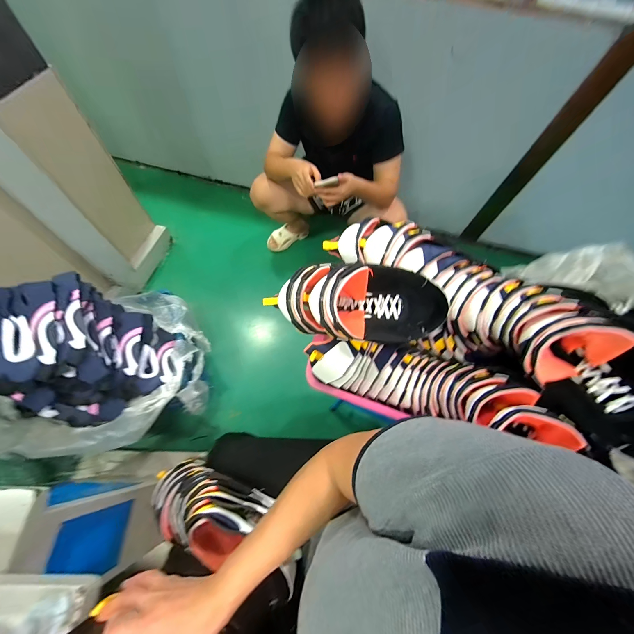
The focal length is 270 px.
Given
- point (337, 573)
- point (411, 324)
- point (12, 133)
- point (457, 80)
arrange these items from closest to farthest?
1. point (337, 573)
2. point (411, 324)
3. point (12, 133)
4. point (457, 80)

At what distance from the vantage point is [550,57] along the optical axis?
922 mm

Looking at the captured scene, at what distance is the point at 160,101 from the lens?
5.753 ft

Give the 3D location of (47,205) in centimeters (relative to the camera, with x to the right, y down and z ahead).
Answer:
(-92.8, -38.3, 92.0)

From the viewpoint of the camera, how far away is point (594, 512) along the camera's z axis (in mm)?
133

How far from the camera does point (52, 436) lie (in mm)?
775

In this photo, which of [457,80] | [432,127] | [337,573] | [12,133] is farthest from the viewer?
[432,127]

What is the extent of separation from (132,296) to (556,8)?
5.618 ft

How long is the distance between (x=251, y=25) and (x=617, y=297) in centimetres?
252.2

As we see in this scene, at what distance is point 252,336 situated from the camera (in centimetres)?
127.6

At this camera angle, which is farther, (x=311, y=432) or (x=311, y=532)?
(x=311, y=432)

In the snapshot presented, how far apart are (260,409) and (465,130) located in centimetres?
170.1

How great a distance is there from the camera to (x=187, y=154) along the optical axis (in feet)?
6.46

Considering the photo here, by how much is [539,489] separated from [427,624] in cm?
10.8

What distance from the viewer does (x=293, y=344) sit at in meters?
1.26

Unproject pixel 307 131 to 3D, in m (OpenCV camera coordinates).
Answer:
(-0.037, -0.742, 1.067)

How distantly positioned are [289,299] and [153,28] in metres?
2.09

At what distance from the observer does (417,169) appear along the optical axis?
5.703 feet

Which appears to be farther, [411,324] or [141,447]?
[141,447]

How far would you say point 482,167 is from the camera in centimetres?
134.3

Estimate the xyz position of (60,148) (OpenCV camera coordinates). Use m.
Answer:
(-0.880, -0.578, 0.916)

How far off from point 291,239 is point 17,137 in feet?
3.37

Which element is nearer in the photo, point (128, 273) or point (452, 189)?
point (128, 273)
